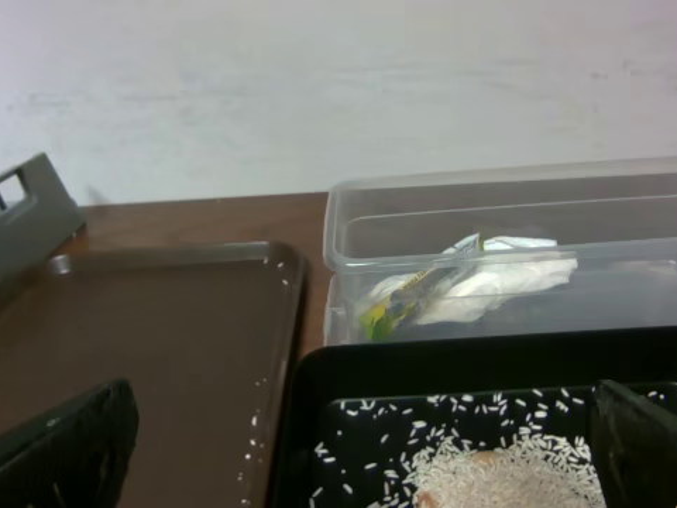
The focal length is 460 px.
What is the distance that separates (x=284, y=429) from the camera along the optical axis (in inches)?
10.13

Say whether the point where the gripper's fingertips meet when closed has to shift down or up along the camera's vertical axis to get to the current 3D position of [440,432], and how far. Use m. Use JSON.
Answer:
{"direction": "down", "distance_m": 0.074}

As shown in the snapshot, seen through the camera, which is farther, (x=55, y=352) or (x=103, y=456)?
(x=55, y=352)

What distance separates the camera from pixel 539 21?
19.48 inches

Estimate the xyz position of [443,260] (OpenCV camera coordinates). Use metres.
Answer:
(0.062, 0.004, 0.268)

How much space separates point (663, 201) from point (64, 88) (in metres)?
0.661

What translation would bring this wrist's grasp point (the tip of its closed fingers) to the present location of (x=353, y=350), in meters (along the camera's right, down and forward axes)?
(0.006, 0.027, 0.198)

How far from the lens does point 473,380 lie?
0.965 ft

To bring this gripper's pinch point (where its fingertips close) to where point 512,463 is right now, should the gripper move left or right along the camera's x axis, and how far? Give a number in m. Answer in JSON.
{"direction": "right", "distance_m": 0.094}

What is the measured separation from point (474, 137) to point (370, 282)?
0.359 metres

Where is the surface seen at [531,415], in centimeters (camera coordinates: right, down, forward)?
(11.9, 9.9, 27.6)

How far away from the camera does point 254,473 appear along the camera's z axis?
26.7 cm

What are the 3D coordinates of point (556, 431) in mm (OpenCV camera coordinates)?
(129, 105, 266)

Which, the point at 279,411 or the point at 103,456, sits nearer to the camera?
the point at 103,456

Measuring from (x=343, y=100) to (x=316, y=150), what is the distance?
7.1cm

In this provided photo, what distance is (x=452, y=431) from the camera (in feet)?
0.904

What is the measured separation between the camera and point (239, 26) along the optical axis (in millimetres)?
521

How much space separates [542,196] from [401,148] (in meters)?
0.238

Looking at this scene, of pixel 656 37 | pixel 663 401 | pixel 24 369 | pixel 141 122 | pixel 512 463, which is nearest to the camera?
pixel 512 463

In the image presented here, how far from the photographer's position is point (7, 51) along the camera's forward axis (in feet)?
1.819

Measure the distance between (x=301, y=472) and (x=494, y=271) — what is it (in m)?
0.163

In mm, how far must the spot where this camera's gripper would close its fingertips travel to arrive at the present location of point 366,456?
194

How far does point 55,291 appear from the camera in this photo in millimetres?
456

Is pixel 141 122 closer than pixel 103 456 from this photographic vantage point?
No

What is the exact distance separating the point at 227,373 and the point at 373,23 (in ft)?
1.325

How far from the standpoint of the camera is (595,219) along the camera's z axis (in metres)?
0.381

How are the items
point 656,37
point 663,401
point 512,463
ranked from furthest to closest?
point 656,37 > point 663,401 > point 512,463
